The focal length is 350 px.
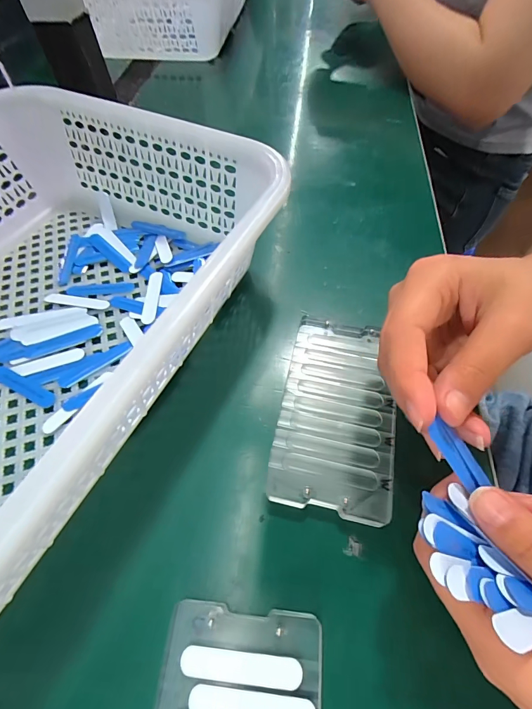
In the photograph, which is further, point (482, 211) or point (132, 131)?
point (482, 211)

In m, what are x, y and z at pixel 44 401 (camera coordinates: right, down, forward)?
(-0.140, 0.030, 0.224)

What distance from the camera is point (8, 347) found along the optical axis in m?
0.246

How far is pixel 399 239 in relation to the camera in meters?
0.303

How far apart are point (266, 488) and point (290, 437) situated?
0.031 meters

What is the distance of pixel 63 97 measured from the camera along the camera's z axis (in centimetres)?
27.5

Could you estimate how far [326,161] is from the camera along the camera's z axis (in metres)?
0.369

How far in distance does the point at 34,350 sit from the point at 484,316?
0.272 m

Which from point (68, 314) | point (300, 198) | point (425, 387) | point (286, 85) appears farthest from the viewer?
point (286, 85)

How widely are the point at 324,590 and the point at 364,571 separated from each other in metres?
0.022

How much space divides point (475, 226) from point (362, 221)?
0.461 m

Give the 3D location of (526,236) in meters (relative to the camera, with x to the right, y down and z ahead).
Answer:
(0.772, -0.351, 1.036)

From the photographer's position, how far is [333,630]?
0.532ft

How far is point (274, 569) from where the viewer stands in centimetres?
17.8

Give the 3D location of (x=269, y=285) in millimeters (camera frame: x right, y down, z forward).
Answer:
(3, -57, 286)

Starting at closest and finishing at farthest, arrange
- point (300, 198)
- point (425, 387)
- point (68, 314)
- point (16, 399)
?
point (425, 387) → point (16, 399) → point (68, 314) → point (300, 198)

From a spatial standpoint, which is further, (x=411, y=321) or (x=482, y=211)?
(x=482, y=211)

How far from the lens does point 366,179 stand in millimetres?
351

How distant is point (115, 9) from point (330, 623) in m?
0.686

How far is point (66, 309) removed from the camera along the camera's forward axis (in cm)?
26.1

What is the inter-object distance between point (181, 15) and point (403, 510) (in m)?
0.615

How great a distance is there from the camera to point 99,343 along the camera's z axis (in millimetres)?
248

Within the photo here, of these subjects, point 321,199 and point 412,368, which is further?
point 321,199
